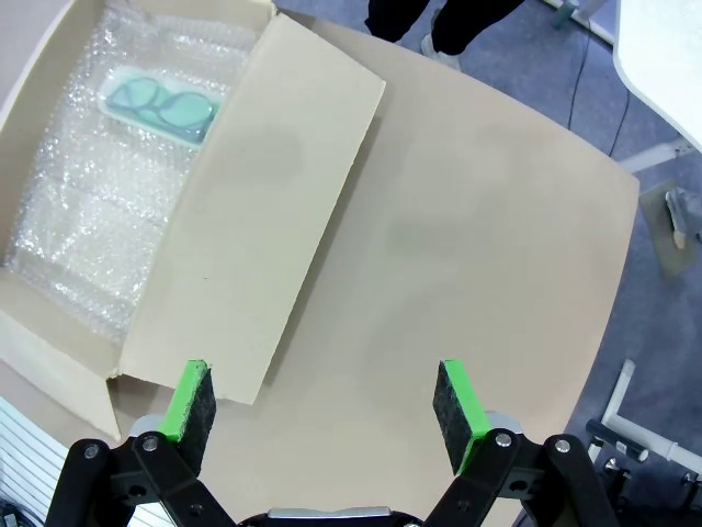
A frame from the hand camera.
### Which is closer: pixel (x=584, y=348), pixel (x=287, y=62)?
Pixel (x=287, y=62).

### Who's farther from the camera here, pixel (x=650, y=320) or pixel (x=358, y=213)?
Pixel (x=650, y=320).

### If I drew a straight line from pixel (x=650, y=320) to pixel (x=358, y=213), how long would it be, in cm? No need to be exact.
Approximately 154 cm.

### How much distance separates the camera from pixel (x=511, y=239), in cm? No need to be exact.
Approximately 40 cm.

### What's the camera's distance to pixel (x=648, y=333), in cm? No need to be exact.
Approximately 130 cm.

### Range to pixel (x=22, y=183), in cm? No need to be exact.
Approximately 35 cm.

### Distance from pixel (x=584, y=348) to pixel (x=648, y=333), in cm? No need to be exact.
Approximately 131 cm.

